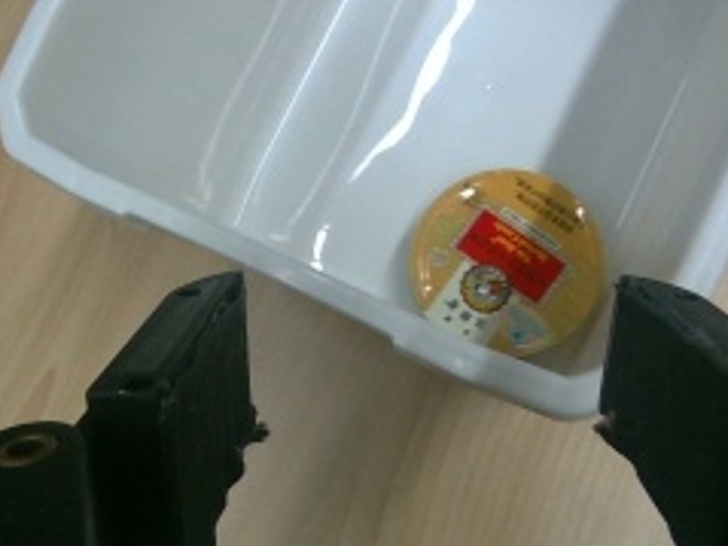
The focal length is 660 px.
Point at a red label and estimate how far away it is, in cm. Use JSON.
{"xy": [494, 245], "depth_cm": 24.2}
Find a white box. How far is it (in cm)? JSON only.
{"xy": [257, 86], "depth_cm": 28.6}
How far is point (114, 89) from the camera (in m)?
0.20
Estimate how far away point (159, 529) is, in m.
0.07
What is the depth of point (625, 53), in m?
0.27
